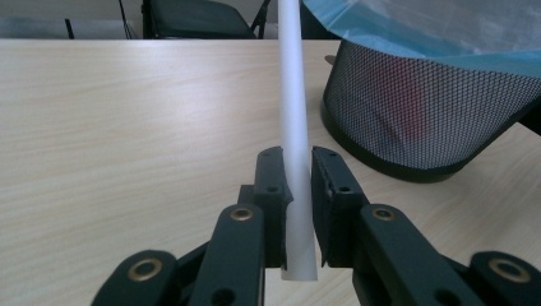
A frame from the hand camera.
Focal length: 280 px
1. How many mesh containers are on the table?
One
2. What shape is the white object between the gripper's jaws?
A long, thin cylinder
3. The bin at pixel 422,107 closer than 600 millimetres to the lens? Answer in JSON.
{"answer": true}
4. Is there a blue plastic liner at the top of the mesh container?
Yes, a blue plastic liner hangs over its top.
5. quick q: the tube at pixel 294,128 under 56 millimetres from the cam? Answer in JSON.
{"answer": false}
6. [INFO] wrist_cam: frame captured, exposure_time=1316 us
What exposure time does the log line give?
The log line gives an exposure time of 1316 us.
